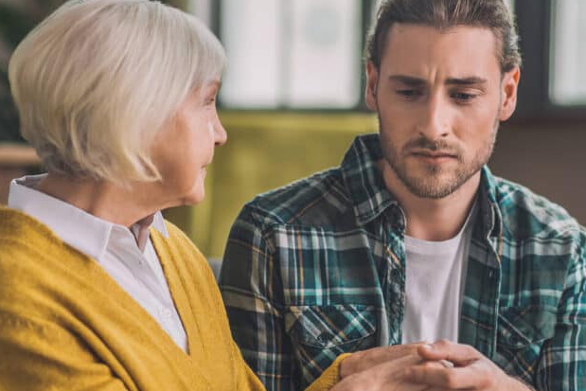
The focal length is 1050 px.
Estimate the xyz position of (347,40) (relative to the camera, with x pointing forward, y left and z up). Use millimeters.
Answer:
(4821, -254, 717)

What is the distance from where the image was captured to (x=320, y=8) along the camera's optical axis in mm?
4919

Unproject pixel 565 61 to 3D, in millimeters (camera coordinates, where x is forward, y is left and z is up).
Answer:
(4063, -1069, 527)

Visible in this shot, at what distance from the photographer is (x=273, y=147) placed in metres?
3.91

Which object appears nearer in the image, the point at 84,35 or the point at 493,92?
the point at 84,35

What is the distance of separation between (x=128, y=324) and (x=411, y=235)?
666 millimetres

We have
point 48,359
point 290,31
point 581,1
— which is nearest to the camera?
point 48,359

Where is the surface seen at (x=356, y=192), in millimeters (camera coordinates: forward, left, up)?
(1725, -105, 5)

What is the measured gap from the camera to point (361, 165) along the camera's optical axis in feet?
5.76

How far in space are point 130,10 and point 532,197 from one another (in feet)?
2.84

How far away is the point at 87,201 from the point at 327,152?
2.60 m

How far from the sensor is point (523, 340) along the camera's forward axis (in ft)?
5.50

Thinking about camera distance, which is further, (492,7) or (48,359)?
(492,7)

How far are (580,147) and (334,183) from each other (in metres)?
2.32

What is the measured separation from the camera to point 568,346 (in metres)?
1.66

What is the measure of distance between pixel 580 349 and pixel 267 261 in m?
0.52

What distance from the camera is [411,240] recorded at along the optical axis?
5.62 feet

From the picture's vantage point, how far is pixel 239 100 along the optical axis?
521 centimetres

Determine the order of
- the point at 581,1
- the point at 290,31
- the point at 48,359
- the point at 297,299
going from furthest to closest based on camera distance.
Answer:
the point at 290,31 > the point at 581,1 > the point at 297,299 > the point at 48,359

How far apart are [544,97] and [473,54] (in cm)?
244

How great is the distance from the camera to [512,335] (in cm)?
168

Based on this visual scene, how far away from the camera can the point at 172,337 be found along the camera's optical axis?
4.23 ft

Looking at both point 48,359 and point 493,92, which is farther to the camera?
point 493,92
